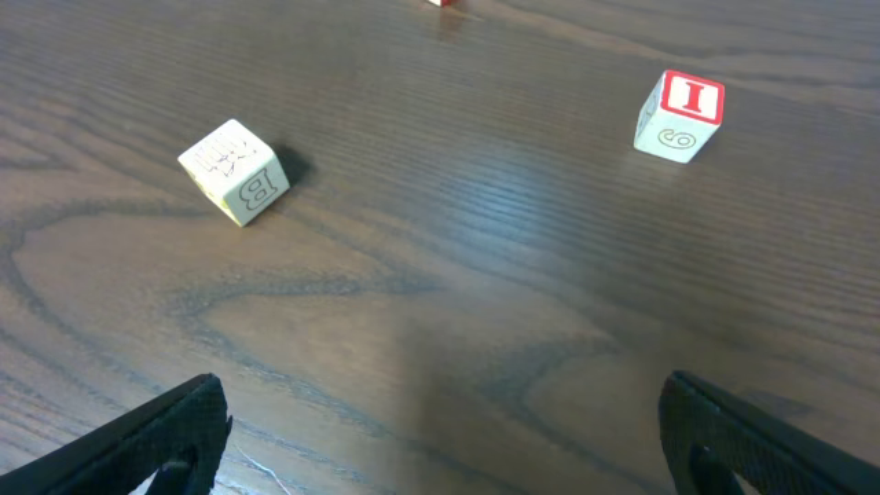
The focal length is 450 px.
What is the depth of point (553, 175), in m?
0.228
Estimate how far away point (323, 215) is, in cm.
21.3
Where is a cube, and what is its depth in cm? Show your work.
Position in the image: (230, 164)
Edges: (208, 137), (267, 206)
Apparent size = sqrt((267 - 208)^2 + (206 - 137)^2) = 91 px
Physical size ≈ 3.8 cm
Depth = focal length * physical size / apparent size = 450 * 3.8 / 91 = 18.8 cm
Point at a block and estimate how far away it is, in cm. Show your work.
Position in the image: (682, 109)
Edges: (669, 159), (692, 76)
Apparent size = sqrt((692 - 669)^2 + (159 - 76)^2) = 86 px
Physical size ≈ 4.1 cm
Depth = focal length * physical size / apparent size = 450 * 4.1 / 86 = 21.5 cm
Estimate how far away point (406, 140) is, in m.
0.235
